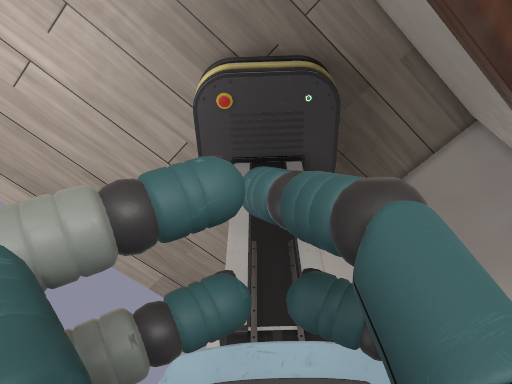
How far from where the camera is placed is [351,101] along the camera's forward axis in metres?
1.452

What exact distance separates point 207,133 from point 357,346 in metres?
1.177

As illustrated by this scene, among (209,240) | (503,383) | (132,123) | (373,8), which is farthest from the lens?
(209,240)

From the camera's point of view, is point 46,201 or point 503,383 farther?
point 46,201

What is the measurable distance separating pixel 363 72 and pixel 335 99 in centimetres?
28.0

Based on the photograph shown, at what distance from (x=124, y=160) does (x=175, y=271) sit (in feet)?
1.918

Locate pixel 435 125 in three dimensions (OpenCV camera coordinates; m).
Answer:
(0.654, -0.242, 1.503)

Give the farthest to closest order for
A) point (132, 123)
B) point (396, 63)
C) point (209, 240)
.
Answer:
point (209, 240) → point (132, 123) → point (396, 63)

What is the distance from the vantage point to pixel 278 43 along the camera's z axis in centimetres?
134.6

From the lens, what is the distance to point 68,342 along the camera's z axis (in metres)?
0.057

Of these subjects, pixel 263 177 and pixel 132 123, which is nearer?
pixel 263 177

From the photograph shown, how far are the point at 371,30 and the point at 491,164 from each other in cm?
57.6

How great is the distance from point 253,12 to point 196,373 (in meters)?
1.127

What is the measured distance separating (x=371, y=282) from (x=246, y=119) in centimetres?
118.6

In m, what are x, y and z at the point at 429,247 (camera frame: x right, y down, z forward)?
(0.025, 0.008, 0.061)

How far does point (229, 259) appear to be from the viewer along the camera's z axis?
0.902 metres

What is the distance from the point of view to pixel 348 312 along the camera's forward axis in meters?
0.102

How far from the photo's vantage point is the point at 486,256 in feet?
3.726

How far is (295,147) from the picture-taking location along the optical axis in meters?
1.273

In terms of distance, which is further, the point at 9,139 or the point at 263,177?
the point at 9,139

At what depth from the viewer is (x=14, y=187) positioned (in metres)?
1.632

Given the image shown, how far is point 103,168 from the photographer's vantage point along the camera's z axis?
158.9 centimetres

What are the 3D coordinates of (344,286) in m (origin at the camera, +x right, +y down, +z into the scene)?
(0.023, 0.025, 0.108)
